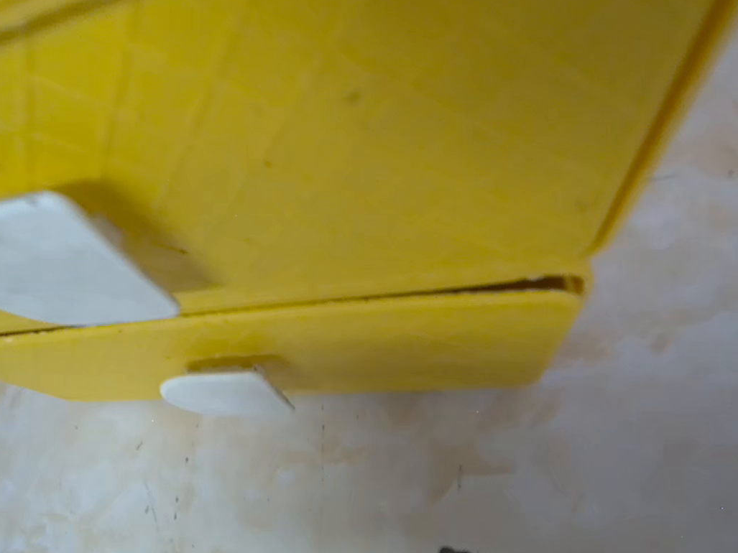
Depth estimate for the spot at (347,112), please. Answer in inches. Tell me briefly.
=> Its depth is about 2.4 inches.
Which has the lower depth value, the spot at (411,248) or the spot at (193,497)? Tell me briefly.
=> The closer one is the spot at (411,248).
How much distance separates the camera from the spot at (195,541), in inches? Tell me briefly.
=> Estimated at 6.4 inches.
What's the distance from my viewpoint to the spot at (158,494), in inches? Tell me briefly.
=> Roughly 6.8 inches from the viewpoint.
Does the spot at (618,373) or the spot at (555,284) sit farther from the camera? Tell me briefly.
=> The spot at (618,373) is farther.
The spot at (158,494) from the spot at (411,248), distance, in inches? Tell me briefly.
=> Somewhere around 5.9 inches.
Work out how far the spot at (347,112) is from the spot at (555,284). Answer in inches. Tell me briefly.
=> Approximately 2.3 inches.
